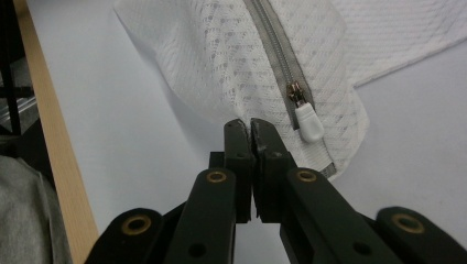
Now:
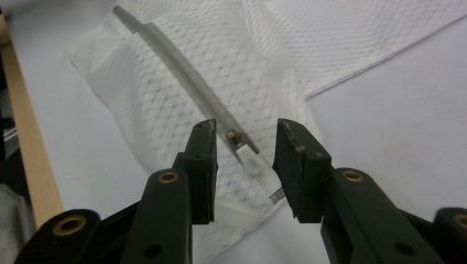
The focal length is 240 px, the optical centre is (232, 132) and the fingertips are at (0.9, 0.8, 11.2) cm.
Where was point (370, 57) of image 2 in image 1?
[430, 43]
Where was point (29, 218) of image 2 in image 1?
[47, 193]
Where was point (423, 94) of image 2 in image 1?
out of view
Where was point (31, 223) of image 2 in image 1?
[51, 199]
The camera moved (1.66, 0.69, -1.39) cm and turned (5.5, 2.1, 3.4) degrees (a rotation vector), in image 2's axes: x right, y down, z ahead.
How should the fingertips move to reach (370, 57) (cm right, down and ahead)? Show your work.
Match in image 1: (430, 43)
Lens distortion: small
With the camera's turn undone = (430, 43) rotated by (-5.5, -2.1, -3.4) degrees = (405, 60)
Disparity in x = 405 - 370 = 35 px
Pixels from centre = 405 - 232 = 173 px
Depth = (focal length · move right - pixels from centre · move ahead) / disparity = (240 · 1.66 - 173 · (-1.39)) / 35 = (398.4 - (-240.47)) / 35 = 638.87 / 35 = 18.3 cm
Right of the camera ≈ 10.7 cm
Down from the camera ≈ -5.8 cm
Offset = (right, down, depth) - fingertips = (10.7, -5.8, 18.3) - (0.9, 0.8, 11.2) = (9.8, -6.6, 7.1) cm
Between the fingers? no
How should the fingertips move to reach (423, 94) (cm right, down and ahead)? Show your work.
Match in image 1: out of view, so can't triangulate
Depth ≈ 16.4 cm
Right of the camera ≈ 13.2 cm
Down from the camera ≈ -2.7 cm
Offset = (right, down, depth) - fingertips = (13.2, -2.7, 16.4) - (0.9, 0.8, 11.2) = (12.3, -3.5, 5.2) cm
Between the fingers? no
